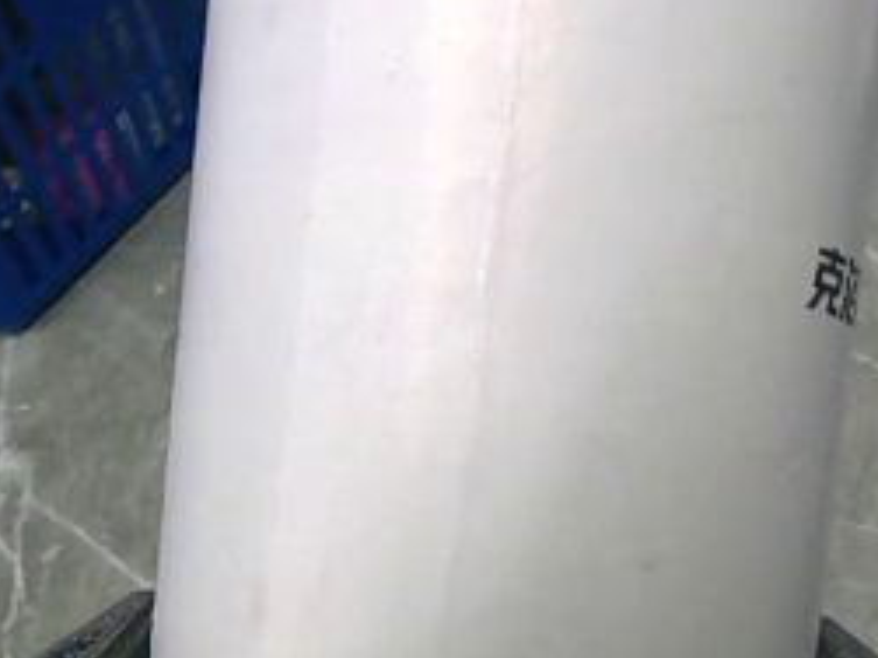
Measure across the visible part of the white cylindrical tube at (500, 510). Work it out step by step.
Physical span ≈ 5.3 cm
Opposite edges: (170, 481), (822, 539)
Span in the image = √((822 − 170)² + (539 − 481)²) = 655 px
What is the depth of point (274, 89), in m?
0.105
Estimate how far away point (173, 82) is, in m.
0.603
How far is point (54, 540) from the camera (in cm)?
48.3
